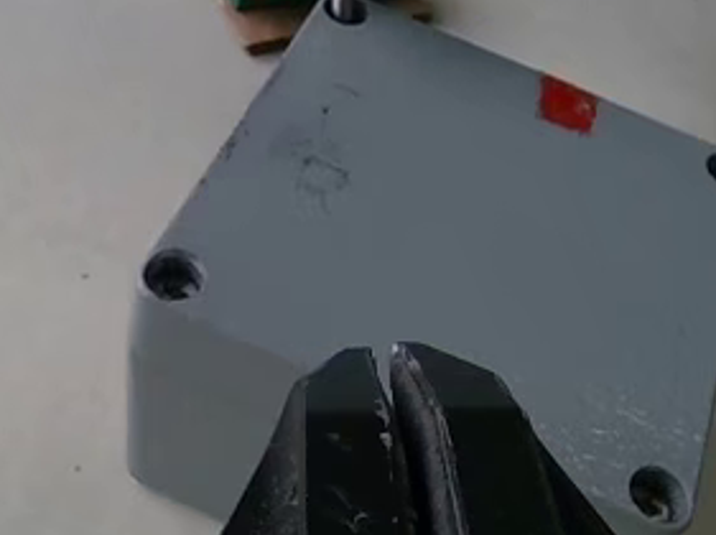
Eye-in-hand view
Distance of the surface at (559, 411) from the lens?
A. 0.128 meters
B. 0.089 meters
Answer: A.
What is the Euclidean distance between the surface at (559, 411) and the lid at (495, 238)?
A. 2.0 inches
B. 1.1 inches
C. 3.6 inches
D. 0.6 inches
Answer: B.
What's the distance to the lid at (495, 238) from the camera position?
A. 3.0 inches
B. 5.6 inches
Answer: B.
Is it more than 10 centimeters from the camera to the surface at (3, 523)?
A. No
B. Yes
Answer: B.
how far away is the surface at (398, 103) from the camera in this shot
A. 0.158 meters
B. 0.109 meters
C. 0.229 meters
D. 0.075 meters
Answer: A.
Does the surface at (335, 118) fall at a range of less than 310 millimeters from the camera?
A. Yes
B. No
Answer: A.
